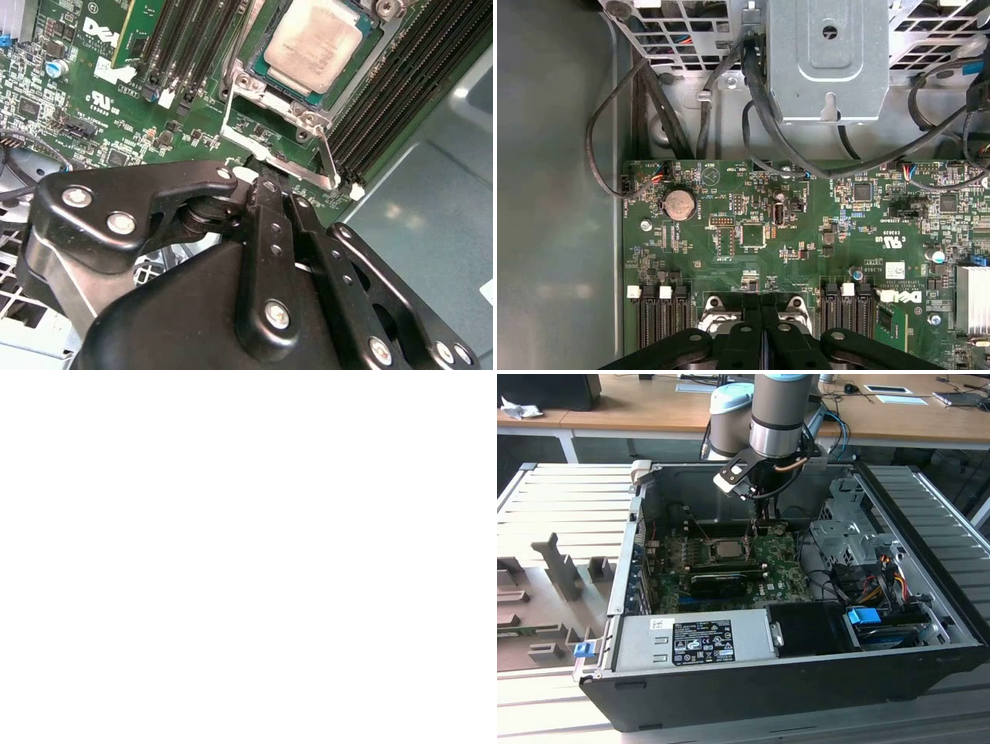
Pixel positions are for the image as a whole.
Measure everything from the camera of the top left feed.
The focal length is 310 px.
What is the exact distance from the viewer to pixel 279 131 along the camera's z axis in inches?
7.78

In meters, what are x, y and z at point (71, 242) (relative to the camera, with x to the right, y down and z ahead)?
(-0.037, 0.012, 0.064)

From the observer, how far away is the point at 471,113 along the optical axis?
6.67 inches

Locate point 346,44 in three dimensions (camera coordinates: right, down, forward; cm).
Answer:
(5.5, -7.5, 16.3)

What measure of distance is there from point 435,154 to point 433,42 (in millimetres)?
63

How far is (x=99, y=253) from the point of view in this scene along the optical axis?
64 mm

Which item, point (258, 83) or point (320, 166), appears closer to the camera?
point (258, 83)

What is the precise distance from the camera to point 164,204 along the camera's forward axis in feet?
0.30

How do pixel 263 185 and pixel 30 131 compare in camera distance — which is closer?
pixel 263 185

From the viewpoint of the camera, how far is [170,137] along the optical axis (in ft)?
0.64

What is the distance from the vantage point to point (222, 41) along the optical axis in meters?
0.17

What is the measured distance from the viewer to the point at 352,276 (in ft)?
0.29

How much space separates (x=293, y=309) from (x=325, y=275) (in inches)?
0.89

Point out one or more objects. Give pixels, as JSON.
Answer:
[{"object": "cpu cover", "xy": [285, 159]}]

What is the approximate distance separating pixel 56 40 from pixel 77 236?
0.503 feet

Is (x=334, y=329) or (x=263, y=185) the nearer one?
(x=334, y=329)

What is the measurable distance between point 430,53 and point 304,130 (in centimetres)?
8.3

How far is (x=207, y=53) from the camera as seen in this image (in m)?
0.17
